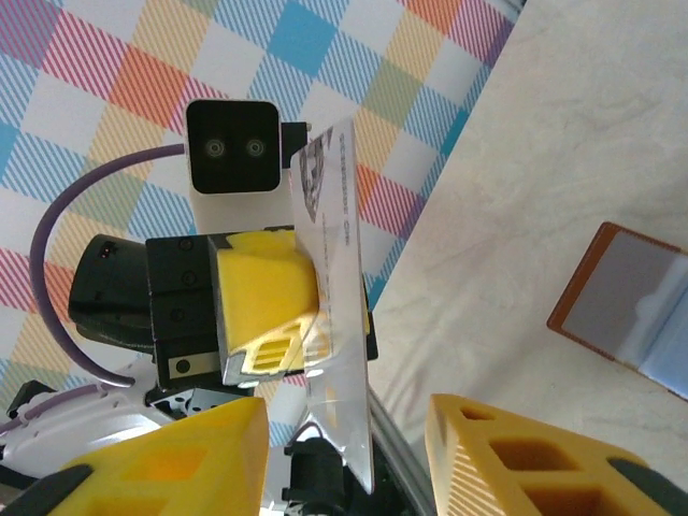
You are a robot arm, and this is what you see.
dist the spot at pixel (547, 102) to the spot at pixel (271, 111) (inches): 19.4
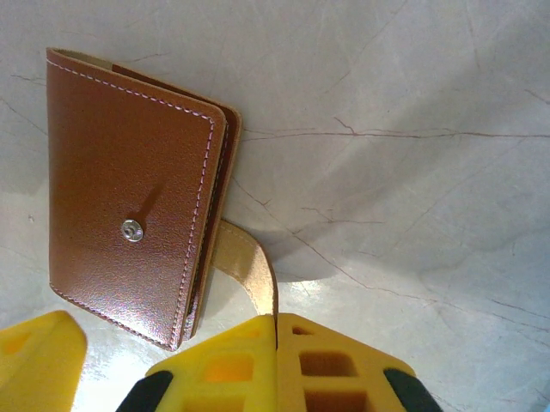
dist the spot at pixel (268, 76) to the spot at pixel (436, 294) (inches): 3.4
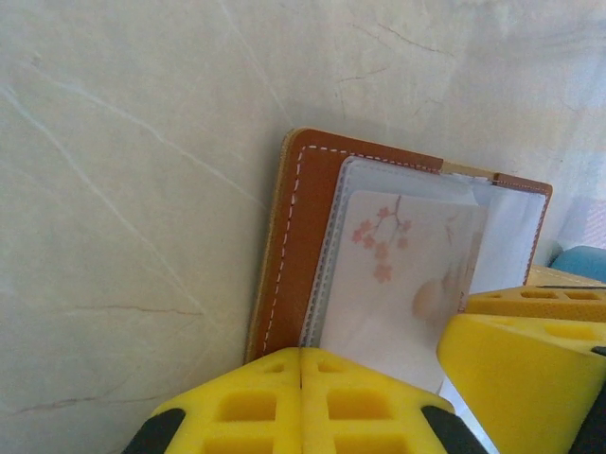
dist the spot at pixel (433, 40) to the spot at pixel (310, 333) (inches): 3.7
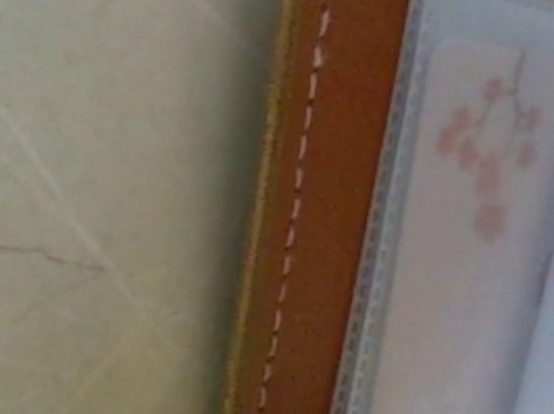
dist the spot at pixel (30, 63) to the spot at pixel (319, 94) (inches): 1.1
